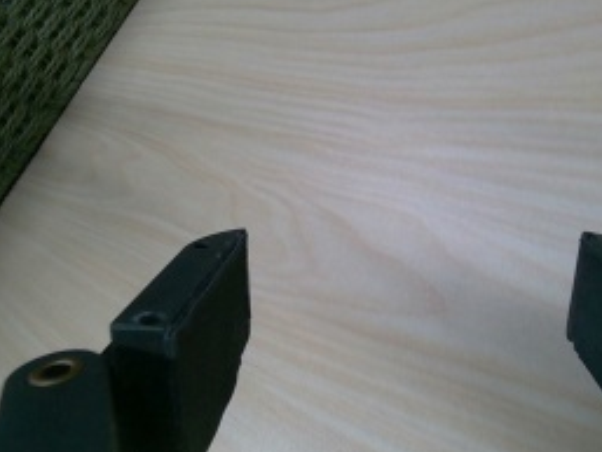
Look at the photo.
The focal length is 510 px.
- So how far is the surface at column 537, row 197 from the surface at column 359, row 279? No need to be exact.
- approx. 69mm
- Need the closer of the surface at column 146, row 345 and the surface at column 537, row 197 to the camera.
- the surface at column 146, row 345
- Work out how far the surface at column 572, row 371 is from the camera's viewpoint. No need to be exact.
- approx. 135mm
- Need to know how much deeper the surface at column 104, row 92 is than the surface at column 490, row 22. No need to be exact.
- approx. 164mm
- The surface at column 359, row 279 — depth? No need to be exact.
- approx. 188mm
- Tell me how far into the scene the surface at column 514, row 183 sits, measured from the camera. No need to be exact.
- approx. 169mm
